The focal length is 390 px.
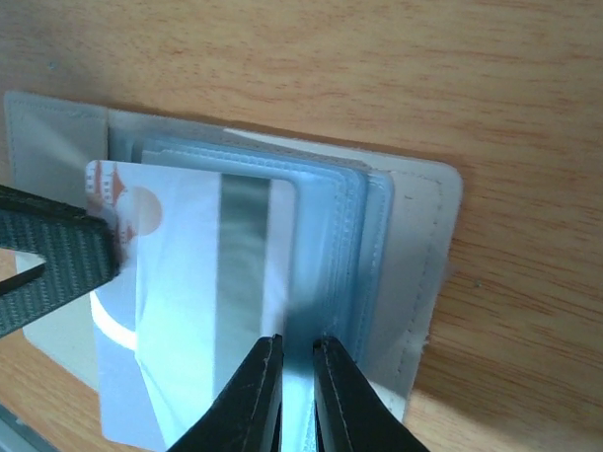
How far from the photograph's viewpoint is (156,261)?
102 mm

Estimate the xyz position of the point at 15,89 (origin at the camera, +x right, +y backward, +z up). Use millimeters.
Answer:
(-105, -139, 50)

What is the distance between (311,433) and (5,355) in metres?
0.201

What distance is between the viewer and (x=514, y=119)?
0.229 feet

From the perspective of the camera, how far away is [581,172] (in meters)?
0.067

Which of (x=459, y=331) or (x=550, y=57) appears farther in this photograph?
(x=459, y=331)

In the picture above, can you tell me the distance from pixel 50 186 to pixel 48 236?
5.7 cm

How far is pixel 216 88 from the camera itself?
9.8cm

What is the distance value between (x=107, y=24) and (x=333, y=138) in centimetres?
7.8

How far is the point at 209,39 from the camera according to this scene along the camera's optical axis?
3.74 inches

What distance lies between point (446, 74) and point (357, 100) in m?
0.018

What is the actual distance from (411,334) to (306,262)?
0.029 meters

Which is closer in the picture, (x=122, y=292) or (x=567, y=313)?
(x=567, y=313)

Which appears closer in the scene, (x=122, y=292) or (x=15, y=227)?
(x=15, y=227)

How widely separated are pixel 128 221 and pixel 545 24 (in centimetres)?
9.9

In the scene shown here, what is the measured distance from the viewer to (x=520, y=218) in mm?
74

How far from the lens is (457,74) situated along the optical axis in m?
0.072

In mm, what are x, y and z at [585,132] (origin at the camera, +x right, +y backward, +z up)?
(48, -66, 16)

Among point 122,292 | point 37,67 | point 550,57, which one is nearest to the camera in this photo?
point 550,57

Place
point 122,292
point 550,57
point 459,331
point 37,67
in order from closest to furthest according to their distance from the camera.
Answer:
point 550,57
point 459,331
point 122,292
point 37,67

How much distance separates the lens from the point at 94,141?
0.396 feet

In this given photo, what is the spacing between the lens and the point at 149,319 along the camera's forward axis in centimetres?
10.7

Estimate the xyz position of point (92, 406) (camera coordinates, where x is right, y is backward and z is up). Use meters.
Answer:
(-0.097, -0.179, -0.084)
